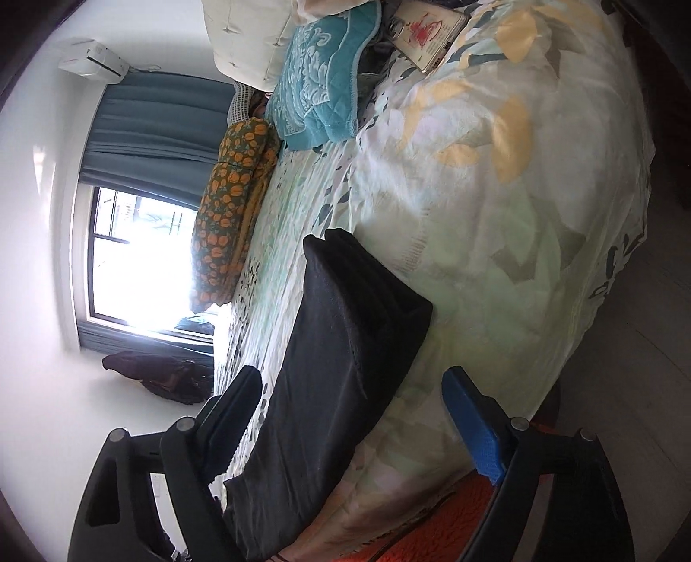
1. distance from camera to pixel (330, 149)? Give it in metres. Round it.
Around 0.37 metres.
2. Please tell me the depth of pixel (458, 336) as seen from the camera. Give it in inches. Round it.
Around 5 inches.
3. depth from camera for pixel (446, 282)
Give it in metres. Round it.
Around 0.12 metres.
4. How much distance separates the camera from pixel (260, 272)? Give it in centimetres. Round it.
Around 75 centimetres.
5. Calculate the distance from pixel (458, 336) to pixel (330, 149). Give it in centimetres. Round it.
Around 36 centimetres.
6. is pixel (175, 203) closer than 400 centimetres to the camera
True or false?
True.
